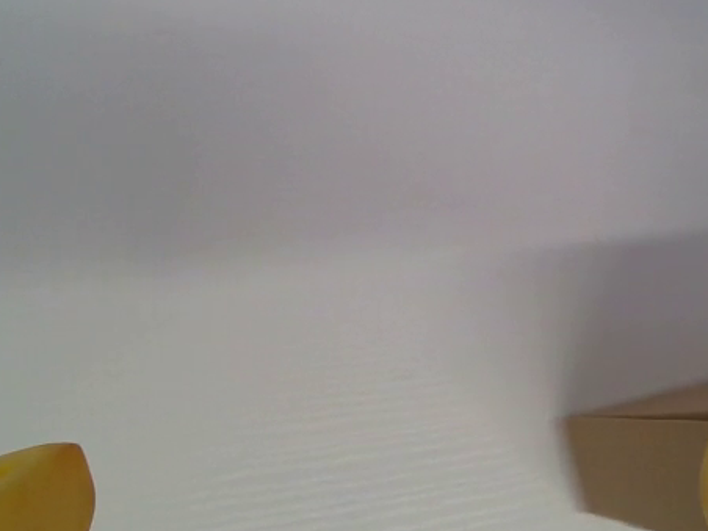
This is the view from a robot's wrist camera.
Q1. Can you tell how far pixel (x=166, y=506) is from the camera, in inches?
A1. Pixel (x=166, y=506) sits about 8.7 inches away.

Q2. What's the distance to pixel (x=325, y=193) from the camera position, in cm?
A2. Looks like 26.3 centimetres.

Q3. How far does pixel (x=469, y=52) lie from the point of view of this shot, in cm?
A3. Roughly 30.2 centimetres.

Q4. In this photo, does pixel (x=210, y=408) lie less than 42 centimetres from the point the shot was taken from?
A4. yes

